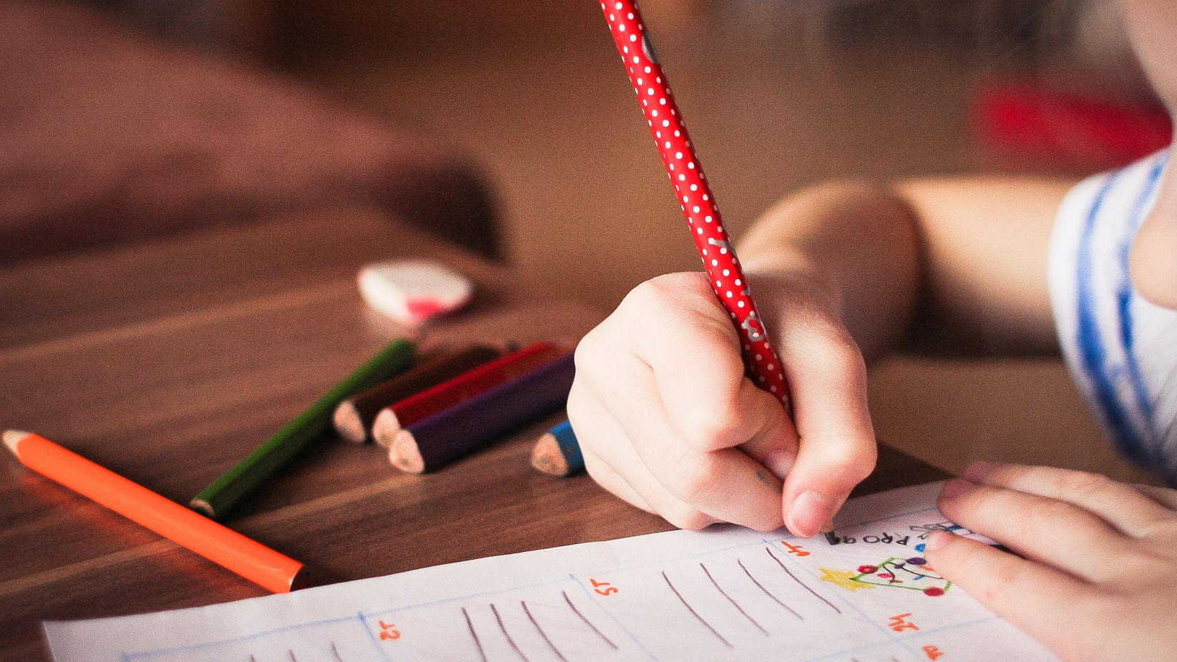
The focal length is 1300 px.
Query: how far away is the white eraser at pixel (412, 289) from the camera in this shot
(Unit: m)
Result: 0.432 metres
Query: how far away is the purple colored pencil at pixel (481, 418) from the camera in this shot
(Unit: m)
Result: 0.339 metres
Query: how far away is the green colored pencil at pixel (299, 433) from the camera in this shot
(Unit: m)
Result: 0.337 metres
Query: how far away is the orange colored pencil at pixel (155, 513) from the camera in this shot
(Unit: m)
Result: 0.303 metres
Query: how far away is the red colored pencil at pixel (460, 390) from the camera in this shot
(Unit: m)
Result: 0.346 metres
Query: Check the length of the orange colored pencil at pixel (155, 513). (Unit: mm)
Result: 78 millimetres
